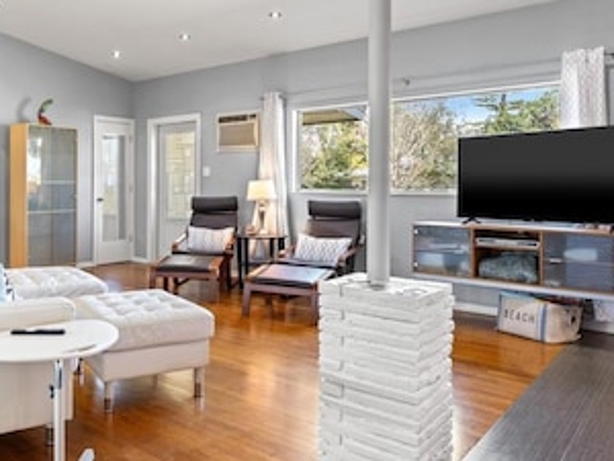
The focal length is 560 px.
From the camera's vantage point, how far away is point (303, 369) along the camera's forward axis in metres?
3.61

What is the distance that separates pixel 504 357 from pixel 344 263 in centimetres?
175

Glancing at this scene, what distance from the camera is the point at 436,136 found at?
5595mm

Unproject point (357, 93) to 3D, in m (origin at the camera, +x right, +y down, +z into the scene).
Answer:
(0.48, -1.44, 5.95)

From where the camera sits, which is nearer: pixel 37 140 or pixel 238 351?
pixel 238 351

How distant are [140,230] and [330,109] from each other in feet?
11.0

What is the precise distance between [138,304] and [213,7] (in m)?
3.18

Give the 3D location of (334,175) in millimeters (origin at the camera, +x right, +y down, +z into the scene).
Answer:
(254, -623, 6291)

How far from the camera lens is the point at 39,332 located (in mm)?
2043

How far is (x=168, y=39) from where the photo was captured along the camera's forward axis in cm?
604

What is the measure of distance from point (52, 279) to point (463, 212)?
339 cm

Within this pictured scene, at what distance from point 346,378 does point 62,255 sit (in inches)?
218

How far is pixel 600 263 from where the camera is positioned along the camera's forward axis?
4.47 meters

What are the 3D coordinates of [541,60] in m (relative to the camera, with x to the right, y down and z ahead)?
(1.87, -1.42, 4.95)

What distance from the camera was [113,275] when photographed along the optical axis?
21.7 ft

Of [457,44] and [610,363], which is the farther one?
[457,44]

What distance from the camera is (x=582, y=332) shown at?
4.89 metres

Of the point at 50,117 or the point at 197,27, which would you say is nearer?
the point at 197,27

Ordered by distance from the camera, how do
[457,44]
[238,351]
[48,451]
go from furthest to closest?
[457,44], [238,351], [48,451]

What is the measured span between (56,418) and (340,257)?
3608 mm

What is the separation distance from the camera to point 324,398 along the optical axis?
246 cm

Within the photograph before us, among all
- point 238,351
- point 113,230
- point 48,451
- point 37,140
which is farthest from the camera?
point 113,230

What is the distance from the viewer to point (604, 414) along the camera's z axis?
3251 mm
